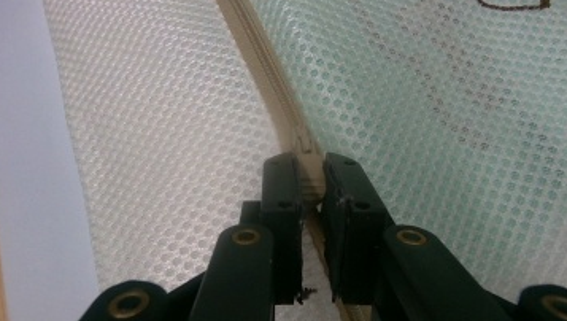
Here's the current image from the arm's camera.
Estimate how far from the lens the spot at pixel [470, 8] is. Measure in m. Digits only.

0.147

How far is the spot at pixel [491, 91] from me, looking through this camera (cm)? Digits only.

14.0

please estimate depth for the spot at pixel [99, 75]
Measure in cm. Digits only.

15.1

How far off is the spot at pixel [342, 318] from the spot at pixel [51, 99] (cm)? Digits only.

15.5

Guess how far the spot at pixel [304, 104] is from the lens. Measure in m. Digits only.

0.123

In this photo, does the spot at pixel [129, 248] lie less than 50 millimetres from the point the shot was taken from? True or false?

false

